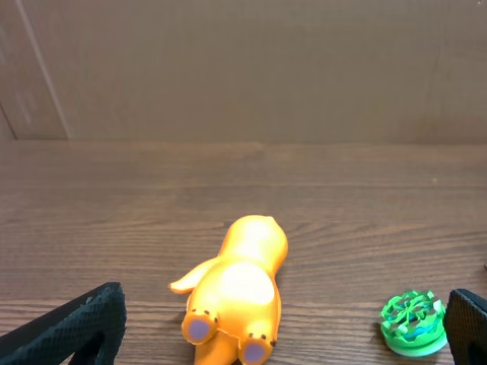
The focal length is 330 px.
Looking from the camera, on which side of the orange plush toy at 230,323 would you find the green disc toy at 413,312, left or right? Right
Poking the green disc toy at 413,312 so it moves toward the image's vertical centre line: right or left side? Right
